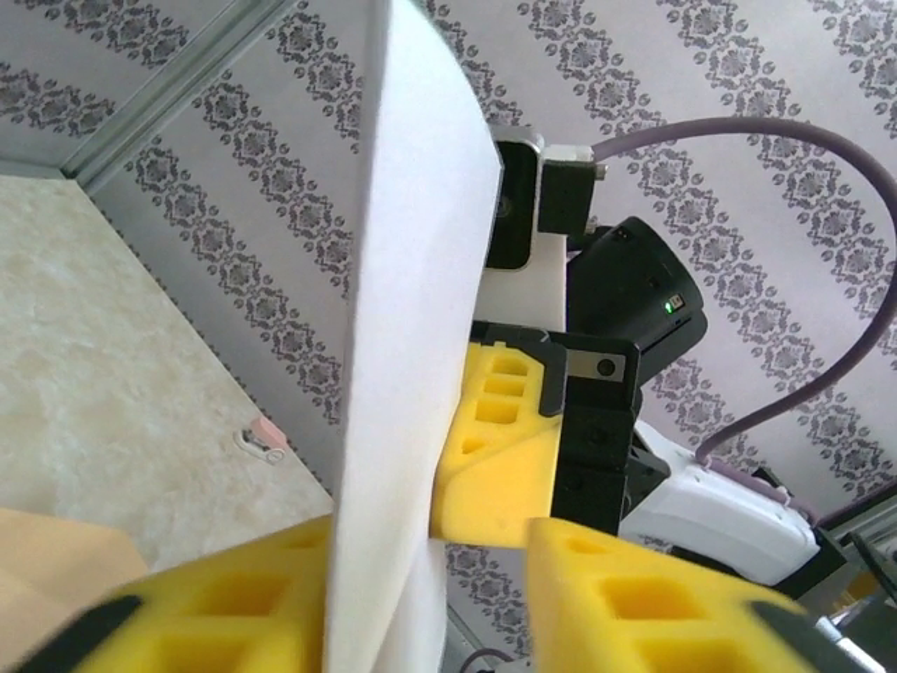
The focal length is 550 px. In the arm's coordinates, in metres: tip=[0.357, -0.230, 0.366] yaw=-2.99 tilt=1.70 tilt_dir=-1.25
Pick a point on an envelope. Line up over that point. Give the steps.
Envelope: at (35, 561)
Where the gripper would land: below the picture
Error right in the picture ≈ -0.033 m
Error up in the picture ≈ 0.251 m
Picture right, in the arm's axes = (cos(yaw), sin(yaw)) = (cos(-2.99), sin(-2.99)) = (-0.989, -0.151)
Picture up, in the arm's axes = (-sin(yaw), cos(yaw)) = (0.151, -0.989)
Move = error right × picture right + error up × picture up = -0.033 × (-0.989, -0.151) + 0.251 × (0.151, -0.989) = (0.071, -0.243) m
Goal = tip + move = (0.357, -0.230) + (0.071, -0.243) = (0.428, -0.473) m
Distance to move = √(0.071² + (-0.243)²) = 0.253 m
Lined up before the move (within 0.02 m)? 0.253 ≥ 0.02, so no
